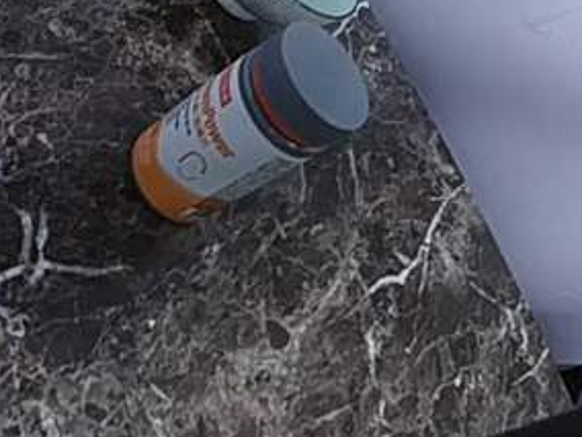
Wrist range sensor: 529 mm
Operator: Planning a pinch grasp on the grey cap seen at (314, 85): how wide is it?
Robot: About 4.9 centimetres.
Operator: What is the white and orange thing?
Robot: It's a small labelled bottle or jar with a lid.
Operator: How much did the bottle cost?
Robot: Can't tell from the photo.
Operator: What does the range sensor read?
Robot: 529 mm
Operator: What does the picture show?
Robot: A white and orange bottle with a dark grey lid is on a dark marbled surface, with a pale flat area to the right and part of a light green object at the top edge.
